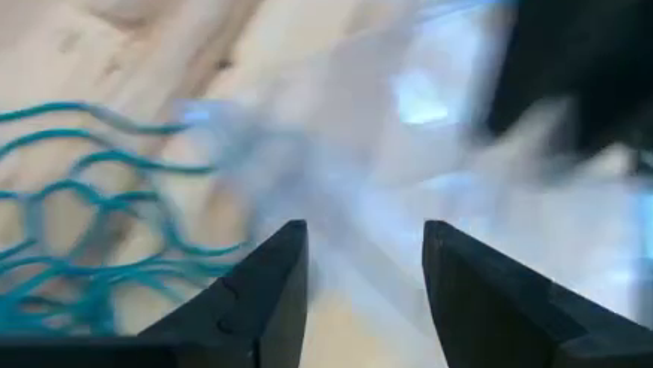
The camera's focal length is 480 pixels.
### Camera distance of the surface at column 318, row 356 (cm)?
20.9cm

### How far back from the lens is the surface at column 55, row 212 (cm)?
18.7cm

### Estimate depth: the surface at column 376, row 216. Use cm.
25.0cm

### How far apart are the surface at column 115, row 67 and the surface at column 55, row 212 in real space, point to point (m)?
0.076m

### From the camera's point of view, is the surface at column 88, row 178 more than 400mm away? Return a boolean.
false

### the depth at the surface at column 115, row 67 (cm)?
22.2cm

